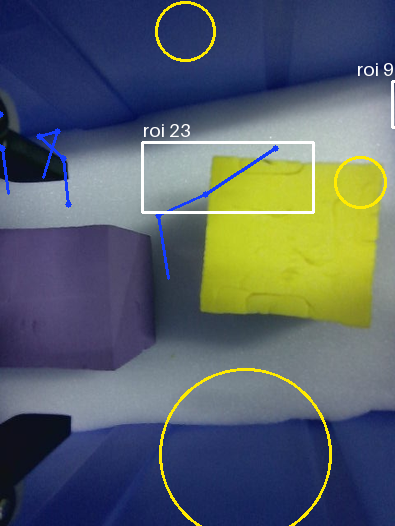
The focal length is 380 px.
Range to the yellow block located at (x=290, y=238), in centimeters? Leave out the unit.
13.4
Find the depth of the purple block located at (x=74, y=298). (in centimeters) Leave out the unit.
14.9
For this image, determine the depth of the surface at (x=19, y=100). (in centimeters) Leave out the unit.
17.8
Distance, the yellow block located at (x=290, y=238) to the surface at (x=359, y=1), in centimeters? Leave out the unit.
9.2
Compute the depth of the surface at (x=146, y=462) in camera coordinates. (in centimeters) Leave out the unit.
16.6
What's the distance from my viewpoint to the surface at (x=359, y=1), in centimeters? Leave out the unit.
13.9
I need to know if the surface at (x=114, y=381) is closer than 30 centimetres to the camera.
Yes
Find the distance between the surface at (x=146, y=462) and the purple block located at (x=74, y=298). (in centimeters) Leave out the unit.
8.0
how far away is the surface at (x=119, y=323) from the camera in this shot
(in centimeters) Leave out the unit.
15.5
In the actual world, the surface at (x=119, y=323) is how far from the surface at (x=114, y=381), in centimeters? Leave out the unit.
6.6
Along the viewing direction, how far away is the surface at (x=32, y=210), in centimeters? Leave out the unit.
21.4
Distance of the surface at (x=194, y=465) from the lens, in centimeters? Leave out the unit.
16.1
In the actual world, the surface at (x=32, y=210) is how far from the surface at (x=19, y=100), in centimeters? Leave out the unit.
5.9
